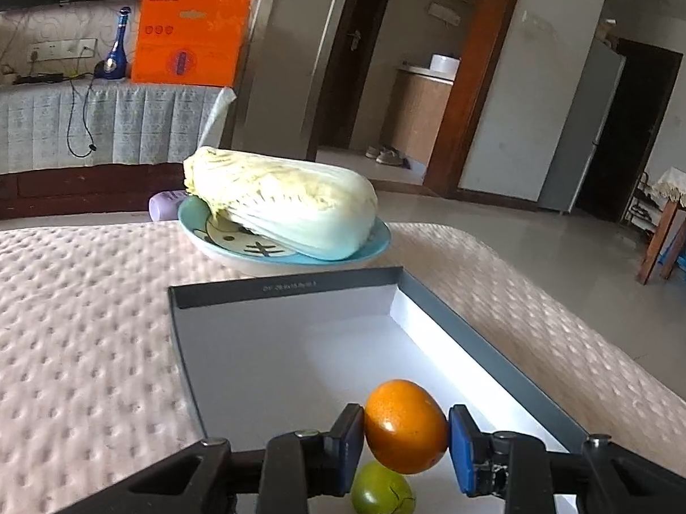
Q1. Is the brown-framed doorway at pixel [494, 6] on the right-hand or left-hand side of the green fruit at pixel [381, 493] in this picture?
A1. Right

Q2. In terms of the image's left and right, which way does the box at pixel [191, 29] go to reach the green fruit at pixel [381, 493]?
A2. Right

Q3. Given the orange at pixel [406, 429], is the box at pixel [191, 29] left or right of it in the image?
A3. Left

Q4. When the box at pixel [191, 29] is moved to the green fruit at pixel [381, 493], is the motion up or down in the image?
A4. Down

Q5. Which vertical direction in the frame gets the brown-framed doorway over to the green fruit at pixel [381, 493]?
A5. Down

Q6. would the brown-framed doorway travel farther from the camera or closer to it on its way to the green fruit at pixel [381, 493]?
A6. Closer

